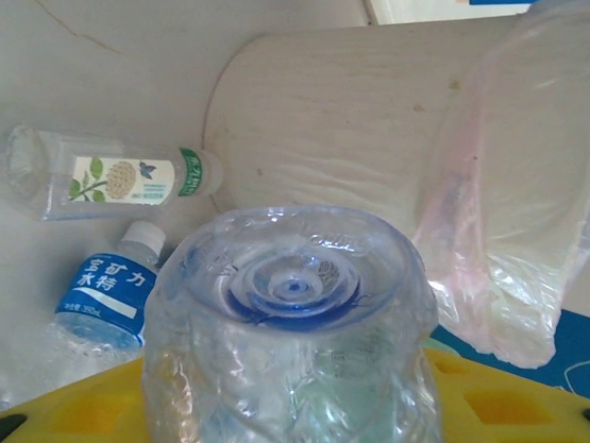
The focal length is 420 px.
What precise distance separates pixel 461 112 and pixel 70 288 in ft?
0.905

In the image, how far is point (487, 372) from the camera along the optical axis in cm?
7.6

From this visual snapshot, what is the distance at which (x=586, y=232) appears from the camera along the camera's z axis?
213 mm

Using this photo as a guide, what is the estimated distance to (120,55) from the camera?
29.8 cm

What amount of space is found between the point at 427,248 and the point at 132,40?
25.5 centimetres

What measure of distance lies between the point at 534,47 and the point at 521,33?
0.64 inches

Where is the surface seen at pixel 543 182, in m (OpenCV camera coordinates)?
(0.130, -0.021, 0.217)

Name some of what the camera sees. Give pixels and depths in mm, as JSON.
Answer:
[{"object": "bin", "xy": [337, 107], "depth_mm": 299}]

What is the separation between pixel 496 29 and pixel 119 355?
0.383m

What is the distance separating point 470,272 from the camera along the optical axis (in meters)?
0.254

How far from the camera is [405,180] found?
0.866 ft

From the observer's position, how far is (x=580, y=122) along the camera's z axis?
21.3 cm

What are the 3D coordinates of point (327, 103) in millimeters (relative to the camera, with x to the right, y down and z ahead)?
(24, -86, 304)

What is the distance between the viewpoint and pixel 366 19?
578mm

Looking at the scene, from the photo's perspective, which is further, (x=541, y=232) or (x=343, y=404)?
(x=541, y=232)

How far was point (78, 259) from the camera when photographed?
0.310 meters

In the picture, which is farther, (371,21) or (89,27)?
(371,21)

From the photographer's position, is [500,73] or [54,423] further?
[500,73]
